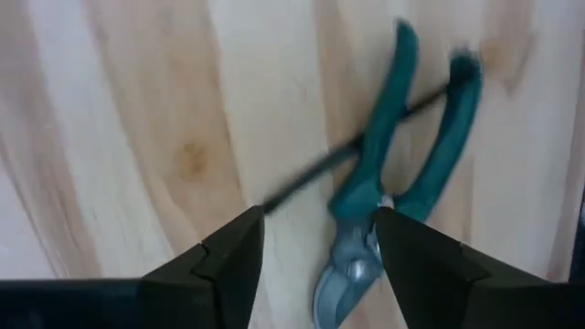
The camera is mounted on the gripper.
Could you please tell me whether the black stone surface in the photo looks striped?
The surface is actually pale wood rather than black stone, and it does look striped.
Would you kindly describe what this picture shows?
A slightly blurry view shows a pair of dark green-handled pruners and a thin dark rod on a striped wooden surface, with two black gripper fingers at the bottom.
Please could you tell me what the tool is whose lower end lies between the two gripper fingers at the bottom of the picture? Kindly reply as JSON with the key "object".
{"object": "pruners with dark green handles"}
Looking at this photo, what's the depth of the surface at (423, 100), in centimetres?
16.1 cm.
Tell me if the surface at (387, 45) is nearer to the camera than 6 cm. (Y/N)
N.
camera to the dark green pruners at (366, 191) distance pls
(in centimetres)
15.3 cm.
